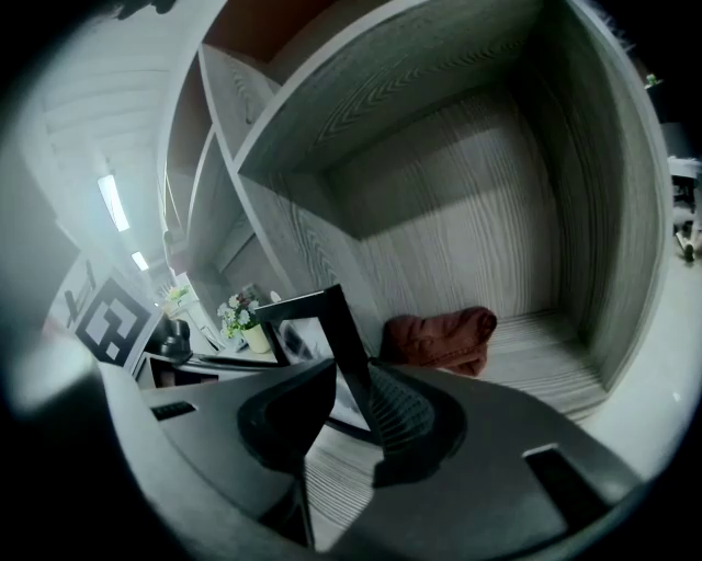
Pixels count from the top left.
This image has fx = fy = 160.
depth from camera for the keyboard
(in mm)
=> not in frame
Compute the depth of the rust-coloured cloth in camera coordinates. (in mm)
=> 183 mm
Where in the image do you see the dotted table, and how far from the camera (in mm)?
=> not visible
